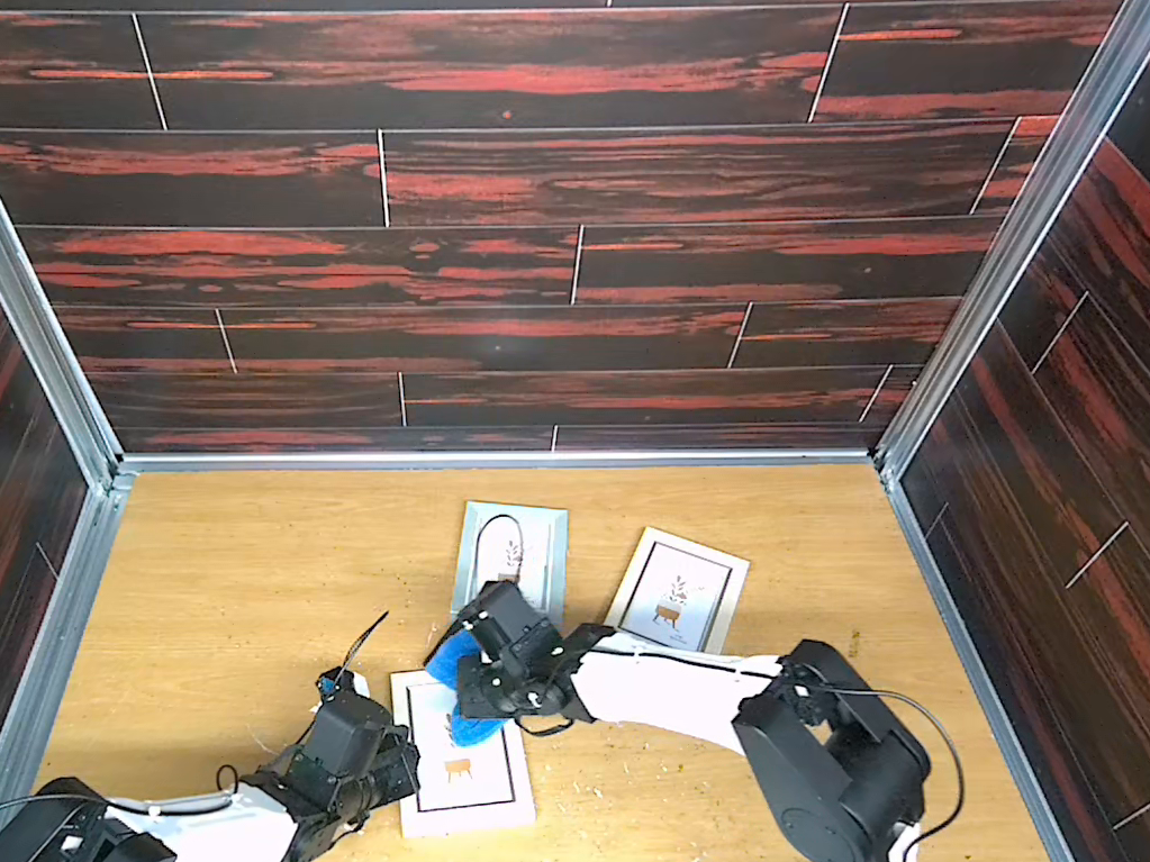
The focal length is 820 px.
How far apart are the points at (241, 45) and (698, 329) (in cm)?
62.8
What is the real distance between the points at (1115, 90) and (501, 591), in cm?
79.8
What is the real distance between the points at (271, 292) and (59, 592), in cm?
51.2
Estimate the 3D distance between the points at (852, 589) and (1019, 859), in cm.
35.8
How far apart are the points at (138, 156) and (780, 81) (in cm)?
67.9
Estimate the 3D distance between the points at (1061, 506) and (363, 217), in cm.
84.1
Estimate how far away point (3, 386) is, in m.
1.009
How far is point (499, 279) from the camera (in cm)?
101.2
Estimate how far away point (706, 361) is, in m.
1.113
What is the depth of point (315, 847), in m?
0.686
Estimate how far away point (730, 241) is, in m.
0.974
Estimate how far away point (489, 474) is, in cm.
121.8
